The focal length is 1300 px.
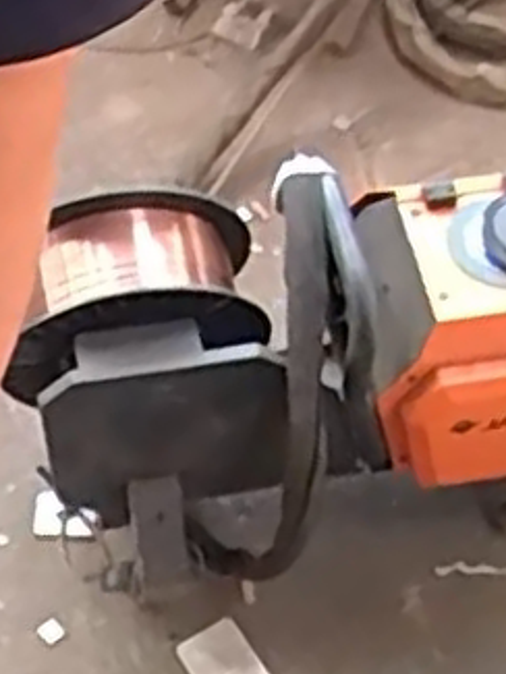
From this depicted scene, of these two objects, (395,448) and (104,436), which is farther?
(395,448)

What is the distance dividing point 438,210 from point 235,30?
70.8 cm

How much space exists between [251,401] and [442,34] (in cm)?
85.2

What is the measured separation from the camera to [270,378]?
3.834 feet

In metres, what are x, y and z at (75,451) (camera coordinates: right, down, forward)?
(-0.162, 0.105, 1.179)

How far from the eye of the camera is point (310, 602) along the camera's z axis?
4.549 feet

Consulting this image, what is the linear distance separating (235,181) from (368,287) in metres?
0.660

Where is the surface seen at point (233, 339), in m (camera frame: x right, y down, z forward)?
(-0.018, 0.003, 1.160)

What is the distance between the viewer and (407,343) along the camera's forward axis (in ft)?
3.937

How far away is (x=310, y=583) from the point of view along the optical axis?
140.0cm

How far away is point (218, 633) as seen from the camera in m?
1.359

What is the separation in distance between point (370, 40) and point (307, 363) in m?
0.851

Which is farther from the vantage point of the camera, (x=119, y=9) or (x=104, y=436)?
(x=104, y=436)

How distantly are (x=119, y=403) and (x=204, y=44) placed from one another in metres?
0.863

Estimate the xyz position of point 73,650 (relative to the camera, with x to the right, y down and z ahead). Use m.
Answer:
(-0.188, 0.327, 1.331)

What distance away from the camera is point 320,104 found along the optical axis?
185.6cm

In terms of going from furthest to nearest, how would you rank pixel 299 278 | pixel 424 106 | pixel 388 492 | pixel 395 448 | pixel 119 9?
pixel 424 106, pixel 388 492, pixel 395 448, pixel 299 278, pixel 119 9

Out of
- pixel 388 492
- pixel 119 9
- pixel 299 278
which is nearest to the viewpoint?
pixel 119 9

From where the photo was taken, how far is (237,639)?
1.358 m

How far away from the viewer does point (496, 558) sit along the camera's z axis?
1.420 m

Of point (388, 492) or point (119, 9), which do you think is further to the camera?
point (388, 492)

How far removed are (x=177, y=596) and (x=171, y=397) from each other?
29.6cm

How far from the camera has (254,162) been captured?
1.799 metres
